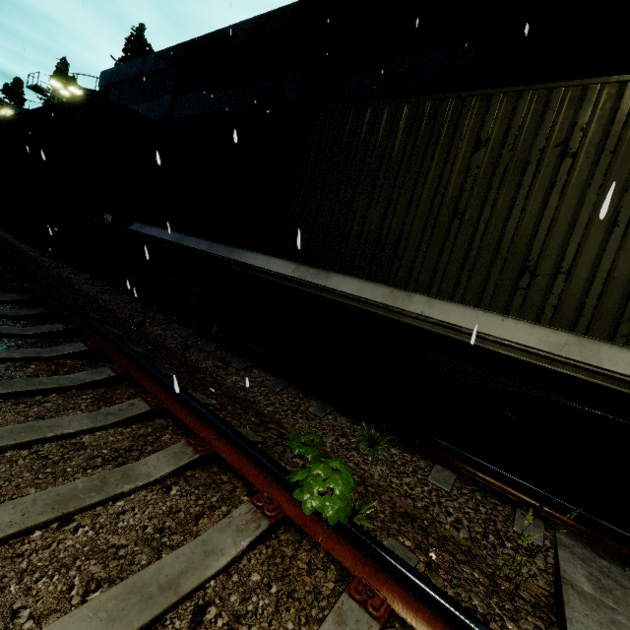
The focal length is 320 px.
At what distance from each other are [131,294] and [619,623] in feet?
29.0

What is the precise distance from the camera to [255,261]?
207 inches

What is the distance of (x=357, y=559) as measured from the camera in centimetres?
181

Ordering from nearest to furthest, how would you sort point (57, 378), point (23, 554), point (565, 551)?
point (23, 554) → point (565, 551) → point (57, 378)

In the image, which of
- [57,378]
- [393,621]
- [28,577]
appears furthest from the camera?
[57,378]

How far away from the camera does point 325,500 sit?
6.01 feet

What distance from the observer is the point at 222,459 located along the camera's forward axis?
102 inches

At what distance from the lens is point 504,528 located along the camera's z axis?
109 inches

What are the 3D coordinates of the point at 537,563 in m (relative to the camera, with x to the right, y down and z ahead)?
(1.75, 1.96, 2.48)

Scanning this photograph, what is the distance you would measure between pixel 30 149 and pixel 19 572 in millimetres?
22097

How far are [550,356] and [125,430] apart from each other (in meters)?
3.80

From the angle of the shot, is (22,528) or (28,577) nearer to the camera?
(28,577)

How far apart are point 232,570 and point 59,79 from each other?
52074mm

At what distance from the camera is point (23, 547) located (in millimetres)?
1533

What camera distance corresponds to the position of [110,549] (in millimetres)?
1655

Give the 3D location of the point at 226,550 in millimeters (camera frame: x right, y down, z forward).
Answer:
(-489, 1309, 1749)

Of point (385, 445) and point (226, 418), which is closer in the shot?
point (226, 418)

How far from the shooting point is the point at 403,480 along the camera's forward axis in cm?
310

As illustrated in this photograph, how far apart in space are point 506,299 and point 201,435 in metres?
3.28

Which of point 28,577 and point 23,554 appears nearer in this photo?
point 28,577

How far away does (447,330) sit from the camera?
344 centimetres

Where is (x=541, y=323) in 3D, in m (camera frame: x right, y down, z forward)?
(2.26, 0.08, 3.14)

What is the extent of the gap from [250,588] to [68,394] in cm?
243
